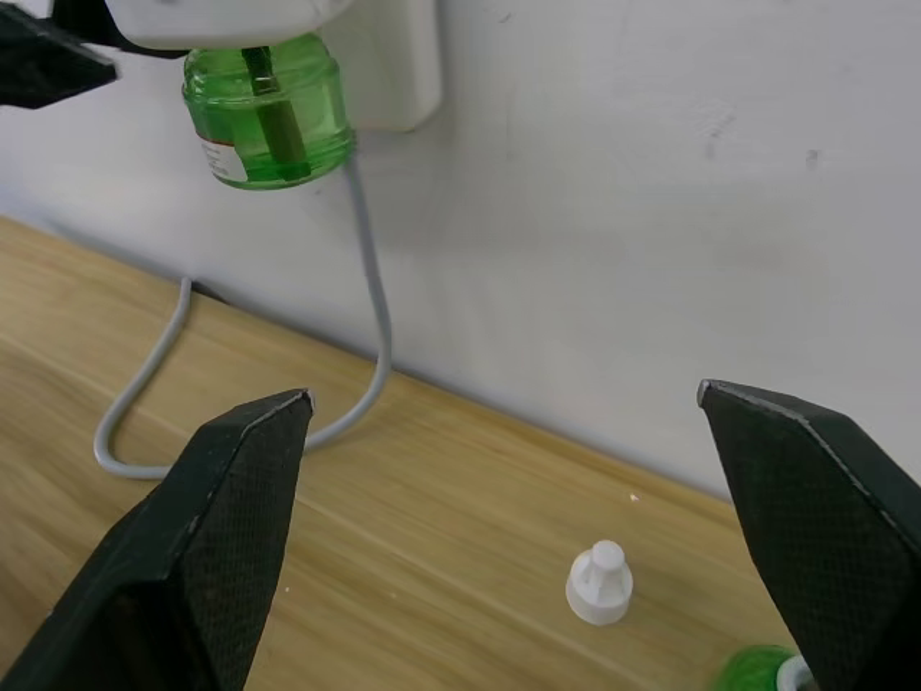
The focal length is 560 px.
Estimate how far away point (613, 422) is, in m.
0.30
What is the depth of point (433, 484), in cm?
28.5
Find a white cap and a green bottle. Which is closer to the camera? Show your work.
White cap: pixel (599, 586), depth ≈ 22.3 cm
Green bottle: pixel (266, 108), depth ≈ 16.4 cm
Compare the depths: 16.4 < 22.3
Answer: green bottle
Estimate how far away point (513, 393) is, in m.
0.33
